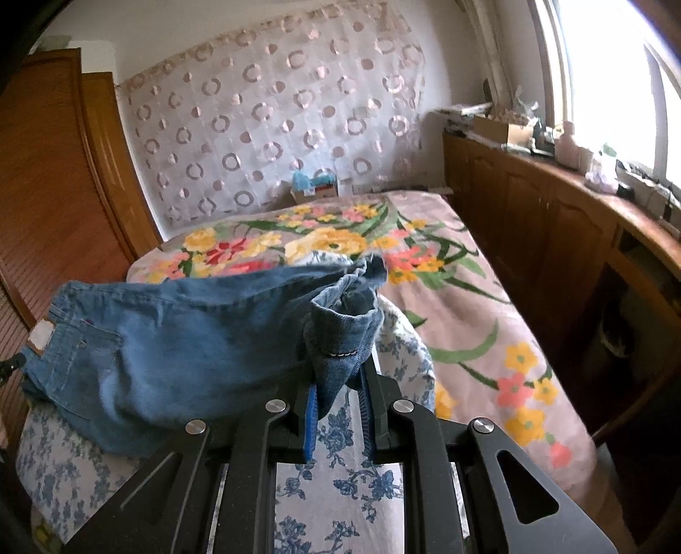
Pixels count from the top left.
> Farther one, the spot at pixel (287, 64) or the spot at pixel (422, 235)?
The spot at pixel (287, 64)
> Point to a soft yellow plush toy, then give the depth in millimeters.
Can't see any soft yellow plush toy
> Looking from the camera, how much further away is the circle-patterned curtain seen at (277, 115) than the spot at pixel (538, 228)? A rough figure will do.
634mm
